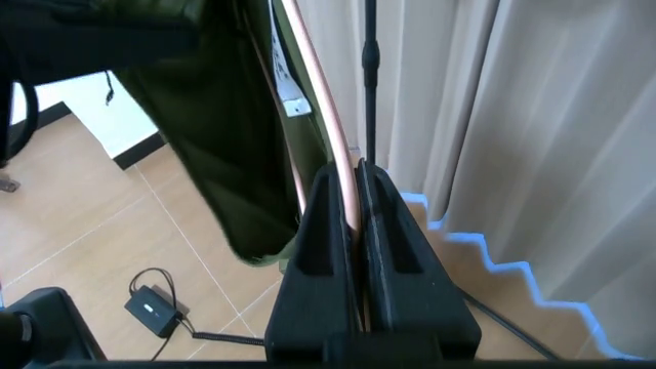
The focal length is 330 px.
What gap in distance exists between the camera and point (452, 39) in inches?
28.40

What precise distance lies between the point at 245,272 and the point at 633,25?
1.213 meters

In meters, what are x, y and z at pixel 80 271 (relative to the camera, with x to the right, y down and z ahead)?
(-1.029, 0.354, 1.374)

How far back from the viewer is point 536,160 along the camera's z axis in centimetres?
79.9

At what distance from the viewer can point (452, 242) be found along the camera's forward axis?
3.885 feet

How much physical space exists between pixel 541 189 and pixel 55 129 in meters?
2.491

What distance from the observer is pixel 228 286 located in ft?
4.014

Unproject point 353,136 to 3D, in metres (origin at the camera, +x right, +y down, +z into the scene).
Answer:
(0.094, -0.181, 1.231)

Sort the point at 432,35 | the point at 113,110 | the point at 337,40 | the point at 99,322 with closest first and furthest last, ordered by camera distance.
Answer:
the point at 432,35
the point at 337,40
the point at 99,322
the point at 113,110

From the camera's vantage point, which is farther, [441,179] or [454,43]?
[441,179]

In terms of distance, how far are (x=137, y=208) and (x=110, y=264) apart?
0.272 metres

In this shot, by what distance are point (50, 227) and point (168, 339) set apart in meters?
0.925

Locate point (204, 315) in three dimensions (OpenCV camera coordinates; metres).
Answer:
(-0.435, 0.457, 1.176)

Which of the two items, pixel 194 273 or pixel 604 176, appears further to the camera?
pixel 194 273

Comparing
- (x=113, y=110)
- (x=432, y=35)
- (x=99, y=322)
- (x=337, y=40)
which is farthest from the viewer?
(x=113, y=110)

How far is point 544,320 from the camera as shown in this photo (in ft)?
3.260

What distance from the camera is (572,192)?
30.81 inches

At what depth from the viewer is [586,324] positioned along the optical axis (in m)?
0.971

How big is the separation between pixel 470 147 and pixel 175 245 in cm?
116.6

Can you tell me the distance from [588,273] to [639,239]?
0.214 meters

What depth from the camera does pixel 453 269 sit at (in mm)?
1133

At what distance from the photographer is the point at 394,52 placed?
86.5 cm

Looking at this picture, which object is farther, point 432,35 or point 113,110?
point 113,110
